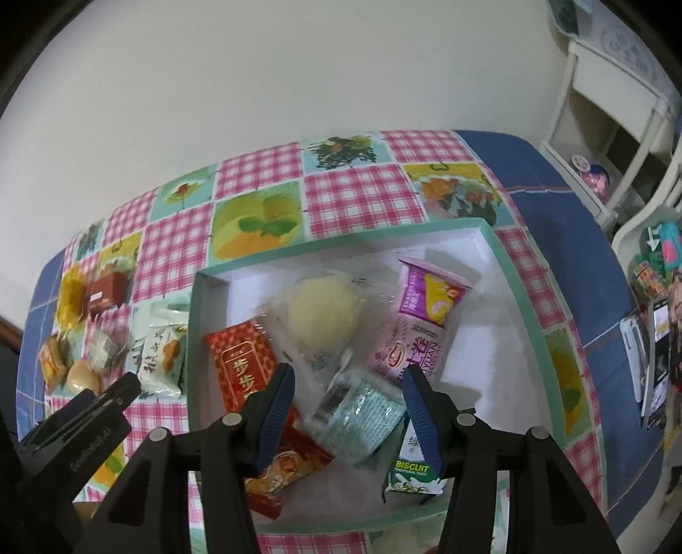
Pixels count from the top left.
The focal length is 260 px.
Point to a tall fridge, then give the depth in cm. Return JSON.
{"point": null, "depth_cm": null}
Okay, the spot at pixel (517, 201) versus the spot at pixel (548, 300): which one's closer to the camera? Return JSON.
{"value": "spot at pixel (548, 300)"}
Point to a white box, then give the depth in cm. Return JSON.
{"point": [490, 239], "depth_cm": 22.6}
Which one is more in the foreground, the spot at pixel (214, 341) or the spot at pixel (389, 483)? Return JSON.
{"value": "spot at pixel (389, 483)"}
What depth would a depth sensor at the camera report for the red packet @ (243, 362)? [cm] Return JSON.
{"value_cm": 20.1}
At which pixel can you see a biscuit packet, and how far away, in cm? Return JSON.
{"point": [416, 469], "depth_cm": 14.3}
